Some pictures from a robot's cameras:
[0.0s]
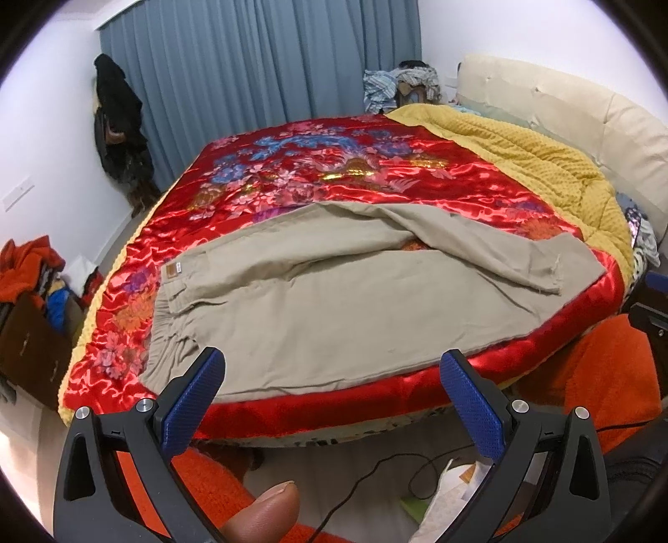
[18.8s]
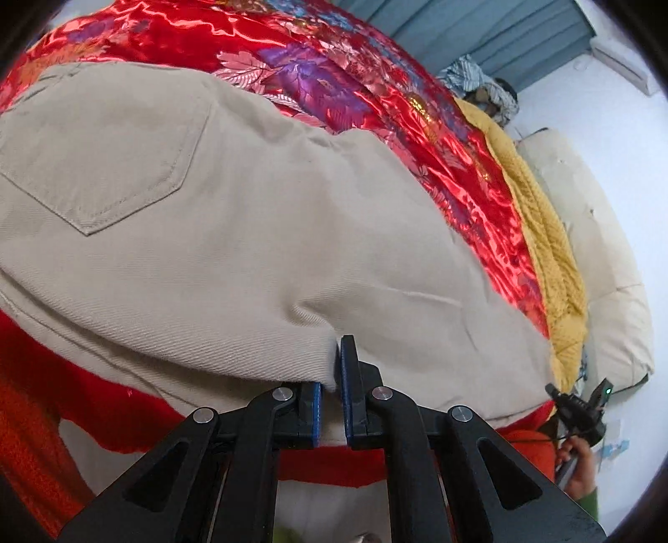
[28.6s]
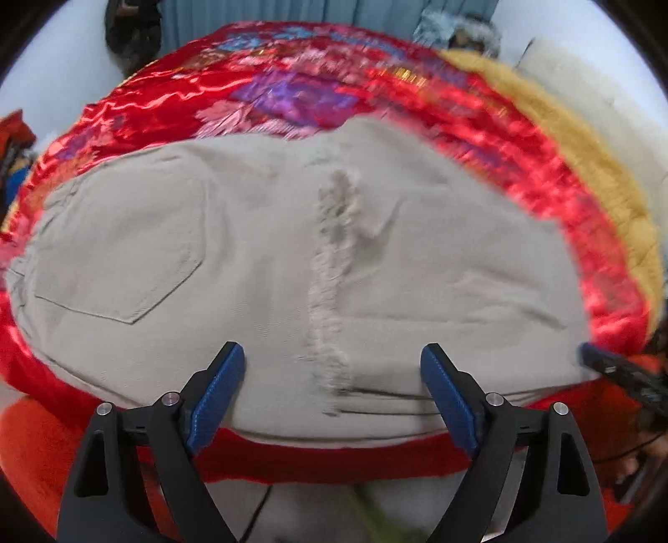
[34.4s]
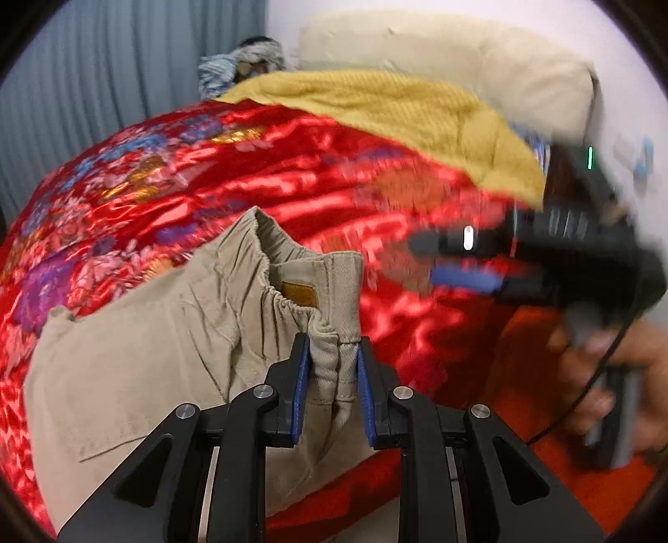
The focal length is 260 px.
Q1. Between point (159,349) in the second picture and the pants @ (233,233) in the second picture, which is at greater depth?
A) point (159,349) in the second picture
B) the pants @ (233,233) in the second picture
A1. B

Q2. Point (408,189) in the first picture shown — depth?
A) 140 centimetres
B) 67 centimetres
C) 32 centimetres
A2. B

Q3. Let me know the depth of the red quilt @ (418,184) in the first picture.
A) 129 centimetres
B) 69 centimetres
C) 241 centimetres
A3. B

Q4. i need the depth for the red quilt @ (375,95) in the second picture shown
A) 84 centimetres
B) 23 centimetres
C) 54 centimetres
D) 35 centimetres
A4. D

